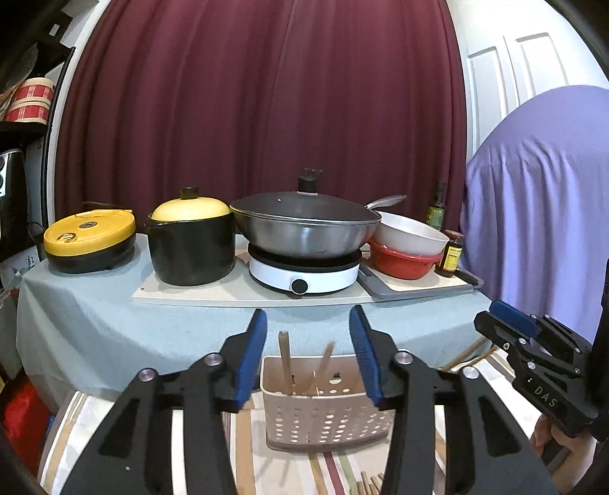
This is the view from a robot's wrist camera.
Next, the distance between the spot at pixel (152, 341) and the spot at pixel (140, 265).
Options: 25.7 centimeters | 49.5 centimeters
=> 25.7 centimeters
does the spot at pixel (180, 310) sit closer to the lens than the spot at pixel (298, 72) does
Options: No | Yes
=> Yes
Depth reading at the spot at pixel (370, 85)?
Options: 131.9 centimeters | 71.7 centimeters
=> 71.7 centimeters
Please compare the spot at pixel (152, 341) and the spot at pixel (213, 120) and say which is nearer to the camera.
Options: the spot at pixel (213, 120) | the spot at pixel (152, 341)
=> the spot at pixel (152, 341)
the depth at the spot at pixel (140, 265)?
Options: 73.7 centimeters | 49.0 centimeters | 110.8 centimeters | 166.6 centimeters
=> 49.0 centimeters
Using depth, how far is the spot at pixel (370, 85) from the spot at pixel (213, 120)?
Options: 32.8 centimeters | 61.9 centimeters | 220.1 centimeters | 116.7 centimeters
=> 61.9 centimeters
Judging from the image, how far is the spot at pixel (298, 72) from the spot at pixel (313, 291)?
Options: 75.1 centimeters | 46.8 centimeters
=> 75.1 centimeters
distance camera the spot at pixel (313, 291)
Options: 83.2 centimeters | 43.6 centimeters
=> 43.6 centimeters
